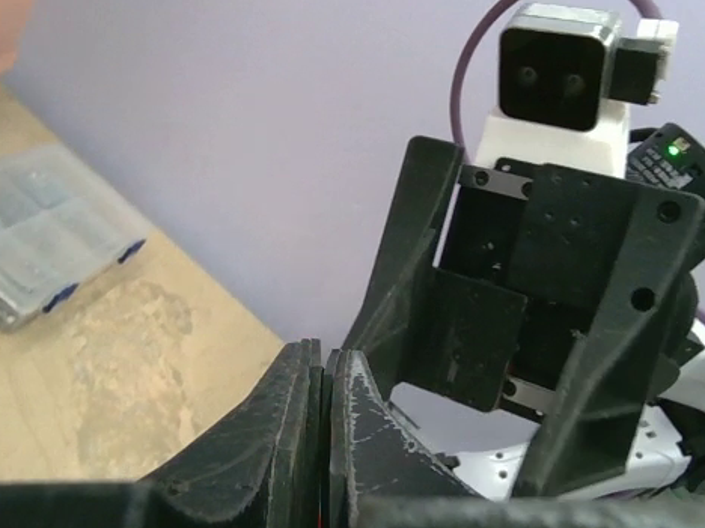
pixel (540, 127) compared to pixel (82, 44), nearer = Pixel (540, 127)
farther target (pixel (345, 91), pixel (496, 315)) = Pixel (345, 91)
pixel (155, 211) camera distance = 81.1 cm
